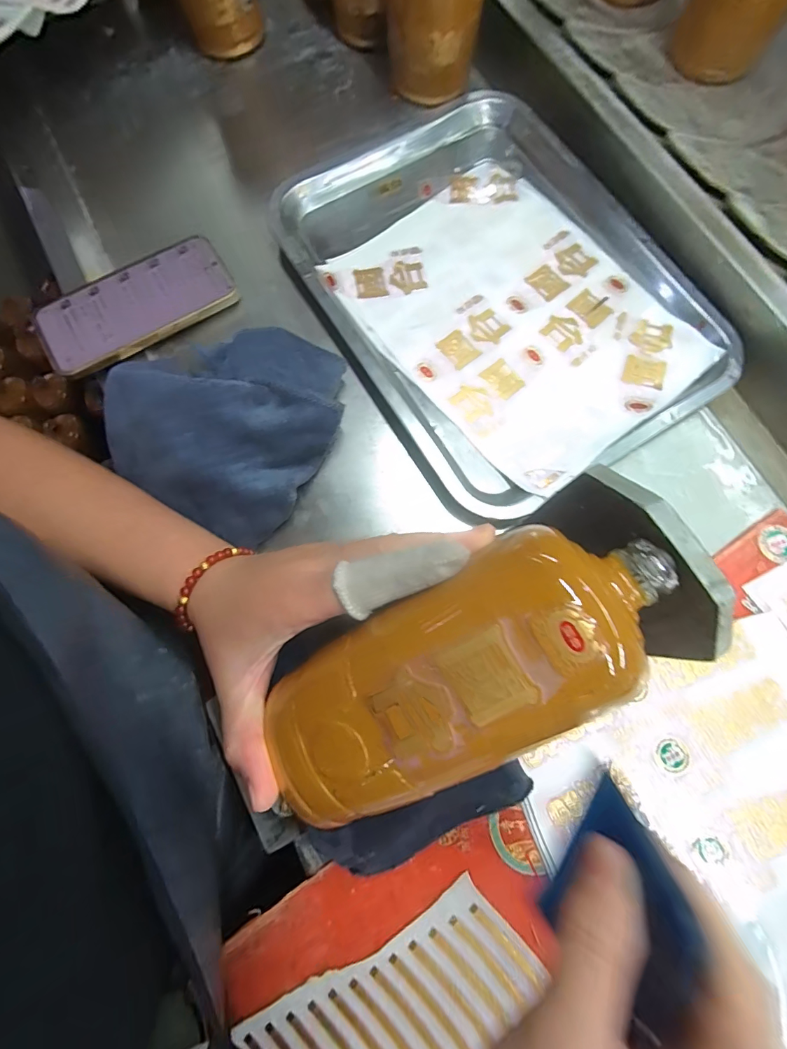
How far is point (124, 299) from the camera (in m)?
0.34
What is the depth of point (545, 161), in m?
0.34
